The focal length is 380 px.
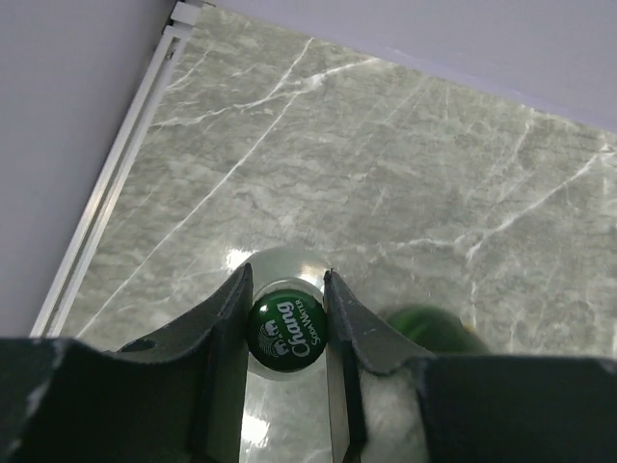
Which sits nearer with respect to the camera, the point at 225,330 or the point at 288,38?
the point at 225,330

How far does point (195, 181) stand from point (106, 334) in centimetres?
15.5

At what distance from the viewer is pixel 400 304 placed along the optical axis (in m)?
0.332

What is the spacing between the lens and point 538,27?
0.285m

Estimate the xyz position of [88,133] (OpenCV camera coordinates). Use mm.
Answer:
(-208, -95, 355)

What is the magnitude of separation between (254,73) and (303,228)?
15.9 centimetres

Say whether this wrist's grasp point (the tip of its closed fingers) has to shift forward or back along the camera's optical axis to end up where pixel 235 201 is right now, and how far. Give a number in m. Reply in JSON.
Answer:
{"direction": "forward", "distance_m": 0.196}

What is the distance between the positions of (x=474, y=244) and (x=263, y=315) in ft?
0.962

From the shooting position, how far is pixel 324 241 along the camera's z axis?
0.340 metres

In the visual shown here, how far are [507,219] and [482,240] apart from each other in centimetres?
3.2

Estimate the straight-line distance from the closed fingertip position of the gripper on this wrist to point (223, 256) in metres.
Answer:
0.201

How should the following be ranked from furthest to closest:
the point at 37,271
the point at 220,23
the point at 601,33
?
the point at 220,23
the point at 37,271
the point at 601,33

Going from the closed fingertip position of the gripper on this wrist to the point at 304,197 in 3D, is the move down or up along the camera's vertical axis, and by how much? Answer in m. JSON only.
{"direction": "up", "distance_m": 0.051}

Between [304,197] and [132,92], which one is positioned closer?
[304,197]

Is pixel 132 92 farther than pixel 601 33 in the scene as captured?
Yes

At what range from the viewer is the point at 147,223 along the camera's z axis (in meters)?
0.342

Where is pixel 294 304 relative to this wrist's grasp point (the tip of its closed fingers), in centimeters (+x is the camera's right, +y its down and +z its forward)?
(0.2, 0.2, -4.3)

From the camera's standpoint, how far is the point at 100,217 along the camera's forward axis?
1.135ft

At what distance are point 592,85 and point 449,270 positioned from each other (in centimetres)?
19.8

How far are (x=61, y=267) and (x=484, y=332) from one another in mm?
390

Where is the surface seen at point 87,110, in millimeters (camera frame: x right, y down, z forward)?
(-202, -114, 344)

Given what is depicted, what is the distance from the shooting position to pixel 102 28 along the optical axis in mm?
329

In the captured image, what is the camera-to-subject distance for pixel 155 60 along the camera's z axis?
382 millimetres

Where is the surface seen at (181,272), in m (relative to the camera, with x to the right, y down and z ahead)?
(-0.112, 0.034, 0.335)

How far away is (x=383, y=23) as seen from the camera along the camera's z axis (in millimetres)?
338

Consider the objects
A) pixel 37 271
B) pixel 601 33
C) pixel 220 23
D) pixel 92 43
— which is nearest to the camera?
pixel 601 33

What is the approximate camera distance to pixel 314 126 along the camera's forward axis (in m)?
0.356
